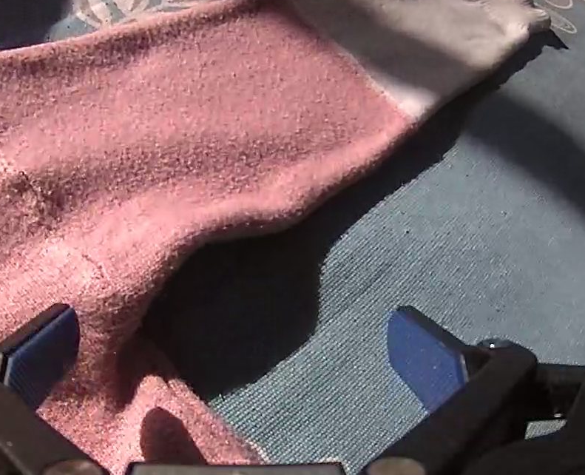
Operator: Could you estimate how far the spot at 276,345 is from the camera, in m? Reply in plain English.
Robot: The spot at 276,345 lies at roughly 0.198 metres from the camera.
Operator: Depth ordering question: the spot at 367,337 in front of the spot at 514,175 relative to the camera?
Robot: yes
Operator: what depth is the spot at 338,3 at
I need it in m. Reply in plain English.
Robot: The estimated depth of the spot at 338,3 from the camera is 0.320 metres.
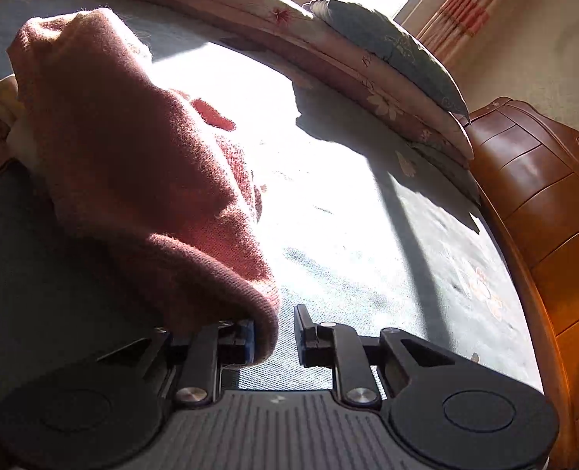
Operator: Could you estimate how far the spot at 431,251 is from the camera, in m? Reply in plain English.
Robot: The spot at 431,251 lies at roughly 0.444 metres from the camera.
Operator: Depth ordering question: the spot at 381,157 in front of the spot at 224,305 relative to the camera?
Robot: no
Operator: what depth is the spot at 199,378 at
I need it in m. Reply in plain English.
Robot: The estimated depth of the spot at 199,378 from the camera is 0.059 metres.
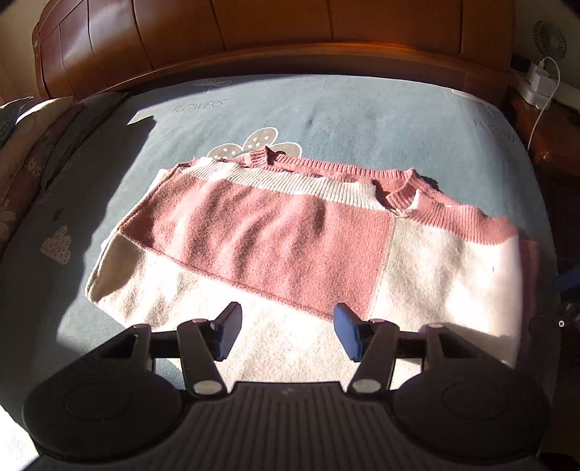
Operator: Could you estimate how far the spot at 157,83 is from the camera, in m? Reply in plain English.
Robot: The spot at 157,83 lies at roughly 0.599 metres from the camera.
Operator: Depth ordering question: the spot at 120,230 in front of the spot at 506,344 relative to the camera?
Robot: no
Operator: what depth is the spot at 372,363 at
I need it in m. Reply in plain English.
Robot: The estimated depth of the spot at 372,363 from the camera is 0.071 metres.
